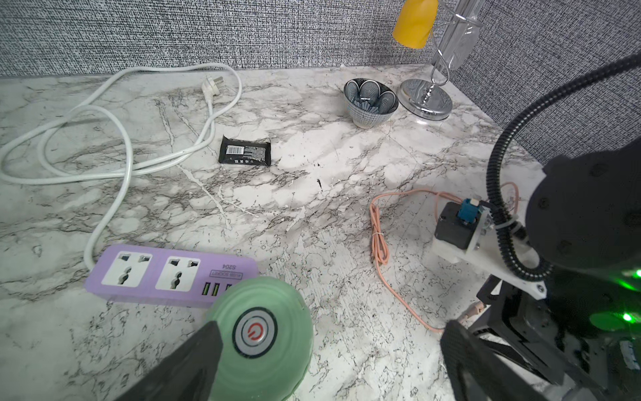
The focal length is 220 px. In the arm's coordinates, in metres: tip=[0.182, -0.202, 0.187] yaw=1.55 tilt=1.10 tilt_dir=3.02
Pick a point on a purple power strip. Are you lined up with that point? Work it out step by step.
Purple power strip: at (167, 274)
Spot straight below the gripper: (307, 346)
Gap right in the picture ≈ -0.138 m
Gap up in the picture ≈ 0.064 m
Picture right, in the arm's axes = (cos(yaw), sin(yaw)) = (cos(1.55), sin(1.55)) = (0.021, 1.000)
Picture up, in the arm's axes = (-sin(yaw), cos(yaw)) = (-1.000, 0.021)
Move = gap right × picture right + gap up × picture up = -0.138 × (0.021, 1.000) + 0.064 × (-1.000, 0.021) = (-0.067, -0.137) m
Goal = tip + move = (0.182, -0.202) + (-0.067, -0.137) = (0.115, -0.339) m
Length of the move = √((-0.067)² + (-0.137)²) = 0.153 m
Lined up (within 0.02 m)? 0.153 ≥ 0.02, so no
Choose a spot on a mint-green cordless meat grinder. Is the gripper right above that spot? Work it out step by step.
Mint-green cordless meat grinder: at (259, 341)
Spot straight below the gripper: (307, 346)
Gap right in the picture ≈ -0.032 m
Gap up in the picture ≈ 0.002 m
Picture right, in the arm's axes = (cos(yaw), sin(yaw)) = (cos(1.55), sin(1.55)) = (0.021, 1.000)
Picture up, in the arm's axes = (-sin(yaw), cos(yaw)) = (-1.000, 0.021)
Move = gap right × picture right + gap up × picture up = -0.032 × (0.021, 1.000) + 0.002 × (-1.000, 0.021) = (-0.003, -0.032) m
Goal = tip + move = (0.182, -0.202) + (-0.003, -0.032) = (0.179, -0.234) m
Length of the move = √((-0.003)² + (-0.032)²) = 0.032 m
Lined up (within 0.02 m)? 0.032 ≥ 0.02, so no
